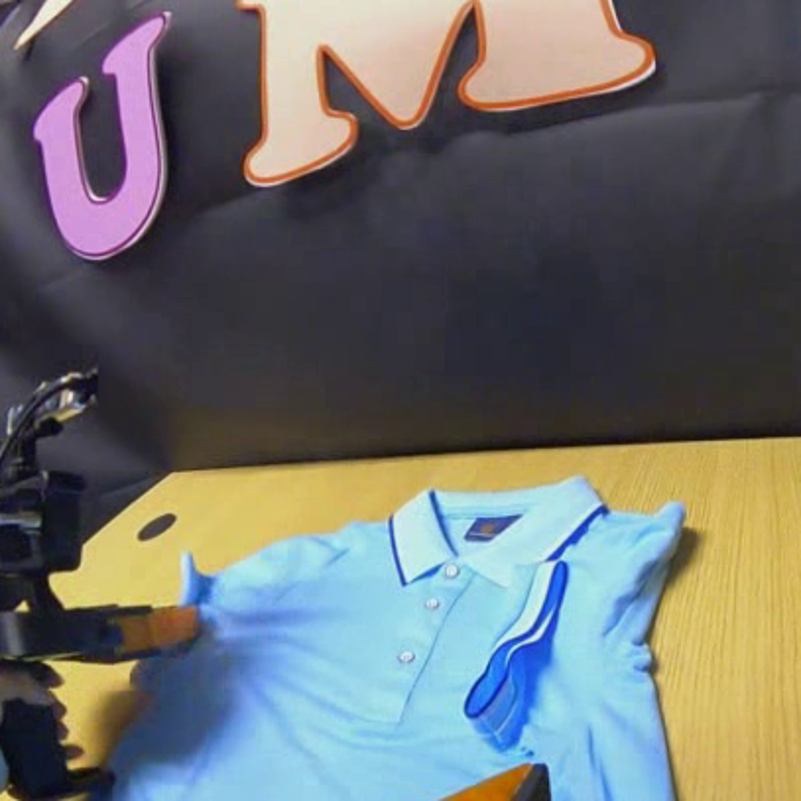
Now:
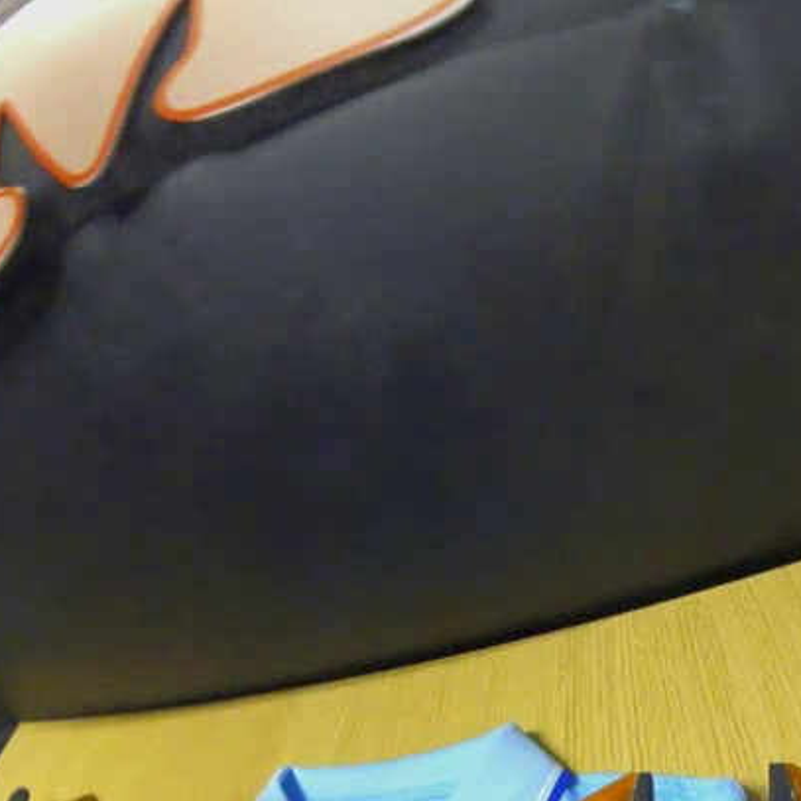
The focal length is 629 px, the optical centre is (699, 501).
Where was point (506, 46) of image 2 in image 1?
[668, 106]
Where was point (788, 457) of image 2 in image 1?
[784, 374]
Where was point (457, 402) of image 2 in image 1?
[604, 304]
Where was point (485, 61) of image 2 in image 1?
[655, 114]
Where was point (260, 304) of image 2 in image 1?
[506, 229]
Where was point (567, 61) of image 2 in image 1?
[703, 128]
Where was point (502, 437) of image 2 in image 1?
[624, 327]
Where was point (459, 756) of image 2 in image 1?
[544, 490]
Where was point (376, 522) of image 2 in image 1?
[539, 359]
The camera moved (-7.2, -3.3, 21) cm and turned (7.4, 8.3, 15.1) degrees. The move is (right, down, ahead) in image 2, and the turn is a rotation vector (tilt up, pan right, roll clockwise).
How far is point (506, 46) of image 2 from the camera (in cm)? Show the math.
Match in image 1: (668, 106)
Lens distortion: too large to triangulate
Estimated depth ≈ 18.0 cm
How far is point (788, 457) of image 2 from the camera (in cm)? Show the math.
Match in image 1: (784, 374)
Lens distortion: too large to triangulate
Estimated depth ≈ 30.6 cm
